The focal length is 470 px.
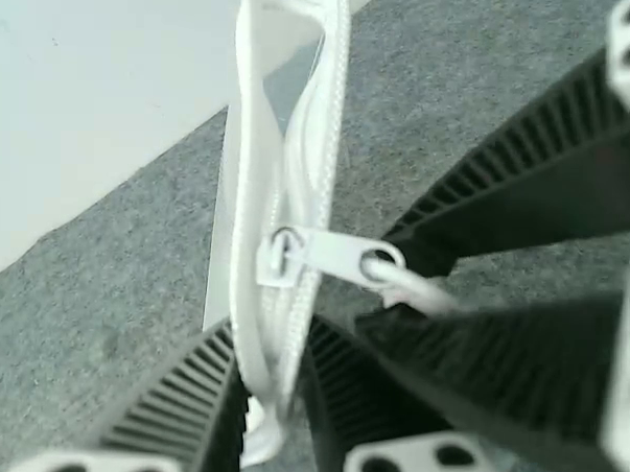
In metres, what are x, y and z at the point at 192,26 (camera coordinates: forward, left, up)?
(0.403, 0.104, 0.179)

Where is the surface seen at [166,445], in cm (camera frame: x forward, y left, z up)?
(8.0, 2.5, -3.5)

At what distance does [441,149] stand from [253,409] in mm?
207

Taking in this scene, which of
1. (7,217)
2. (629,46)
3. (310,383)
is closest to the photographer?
(629,46)

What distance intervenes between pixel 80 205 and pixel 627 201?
1.620 feet

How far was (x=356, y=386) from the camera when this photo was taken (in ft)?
0.304

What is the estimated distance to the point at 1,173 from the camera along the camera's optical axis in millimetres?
418

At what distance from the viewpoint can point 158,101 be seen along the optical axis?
1.424ft

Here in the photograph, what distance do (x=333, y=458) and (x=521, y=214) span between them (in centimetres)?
5.4

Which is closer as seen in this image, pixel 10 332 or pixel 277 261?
pixel 277 261

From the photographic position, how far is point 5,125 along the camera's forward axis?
394mm

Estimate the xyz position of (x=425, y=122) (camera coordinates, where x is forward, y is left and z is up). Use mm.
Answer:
(288, -67, 69)

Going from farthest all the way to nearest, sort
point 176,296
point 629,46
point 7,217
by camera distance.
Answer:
point 7,217
point 176,296
point 629,46

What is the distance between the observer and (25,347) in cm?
35.4

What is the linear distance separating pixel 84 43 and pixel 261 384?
1.202 ft

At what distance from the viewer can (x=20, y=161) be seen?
419mm

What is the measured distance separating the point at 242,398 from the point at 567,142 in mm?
80

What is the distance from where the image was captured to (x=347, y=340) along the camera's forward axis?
10.7cm

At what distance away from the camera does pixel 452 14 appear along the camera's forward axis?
32.8 centimetres

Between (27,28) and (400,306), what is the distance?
0.377 metres

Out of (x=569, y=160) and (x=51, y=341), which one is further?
(x=51, y=341)

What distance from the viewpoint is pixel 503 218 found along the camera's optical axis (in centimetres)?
8.9

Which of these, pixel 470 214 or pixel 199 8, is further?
pixel 199 8
